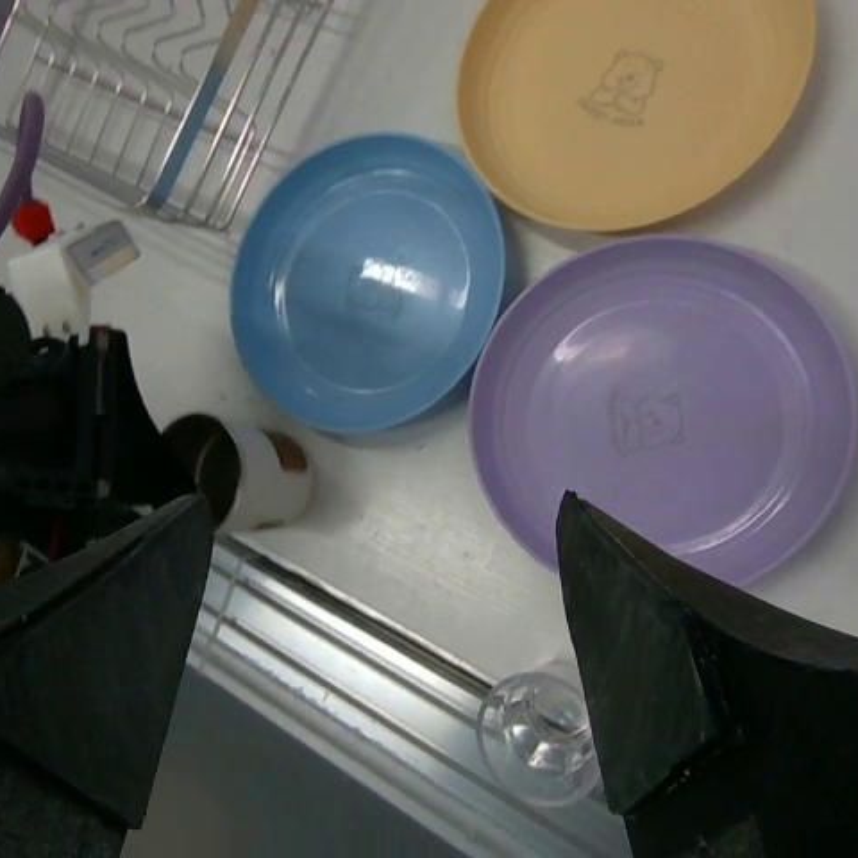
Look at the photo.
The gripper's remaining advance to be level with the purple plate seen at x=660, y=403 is 18 centimetres.
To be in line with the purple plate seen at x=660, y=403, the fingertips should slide 15 centimetres right.
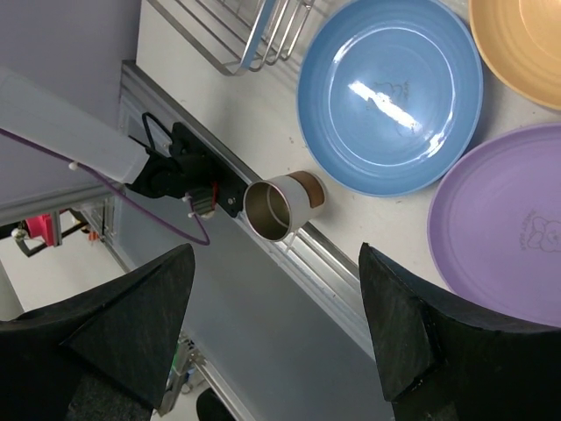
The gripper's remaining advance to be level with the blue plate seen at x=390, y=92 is 24 centimetres.
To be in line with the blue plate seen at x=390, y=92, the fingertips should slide 11 centimetres right.
